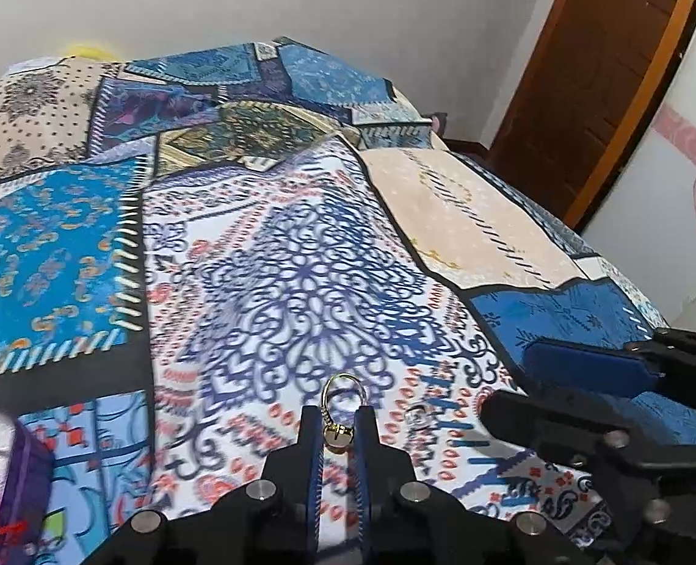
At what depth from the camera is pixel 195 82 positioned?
0.557m

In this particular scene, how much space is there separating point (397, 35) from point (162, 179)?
1.594 meters

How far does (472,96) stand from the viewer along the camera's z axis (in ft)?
6.116

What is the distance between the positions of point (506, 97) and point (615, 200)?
48.21 inches

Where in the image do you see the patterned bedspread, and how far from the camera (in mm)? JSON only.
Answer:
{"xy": [279, 273], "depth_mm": 164}

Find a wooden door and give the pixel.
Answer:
[615,41]

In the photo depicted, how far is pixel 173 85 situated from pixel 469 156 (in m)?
1.962

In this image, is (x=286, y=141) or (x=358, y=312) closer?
(x=358, y=312)

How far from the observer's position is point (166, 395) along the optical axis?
0.149 meters

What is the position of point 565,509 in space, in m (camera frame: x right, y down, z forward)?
(0.079, 0.078, 0.099)

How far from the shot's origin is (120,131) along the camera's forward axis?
0.440 metres

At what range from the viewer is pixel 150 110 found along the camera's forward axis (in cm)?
48.0

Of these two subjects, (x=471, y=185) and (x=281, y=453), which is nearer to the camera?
(x=281, y=453)

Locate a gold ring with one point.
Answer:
(340, 404)

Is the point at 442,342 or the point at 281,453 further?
the point at 442,342

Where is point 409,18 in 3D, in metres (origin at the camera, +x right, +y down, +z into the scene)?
(0.277, -1.191, 1.360)

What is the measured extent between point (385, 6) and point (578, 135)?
1.077 metres

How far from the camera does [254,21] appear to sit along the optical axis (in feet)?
3.687

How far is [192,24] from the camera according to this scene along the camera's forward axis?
101.9 centimetres

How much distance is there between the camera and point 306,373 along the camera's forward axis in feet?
0.441
